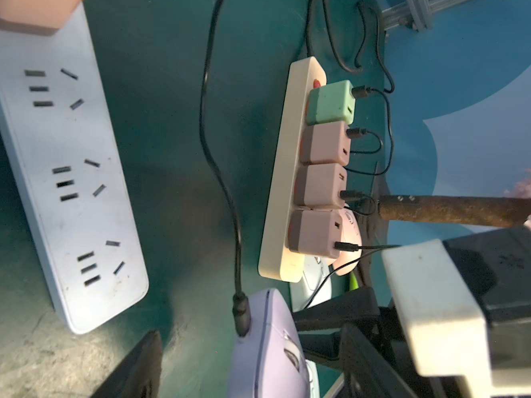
[request] With the beige strip at (281, 176) as the destination, does the white power strip at (58, 168) travel closer to the camera or farther from the camera?
a) closer
b) farther
[reply] b
[request] Should a helper move the white power strip at (58, 168) left or right, as seen here, to put it in line with the gripper?
a) right
b) left
[reply] a
[request] As seen in the frame, on which horizontal side of the beige strip at (281, 176) are the fingertips?
a) right
b) left
[reply] b
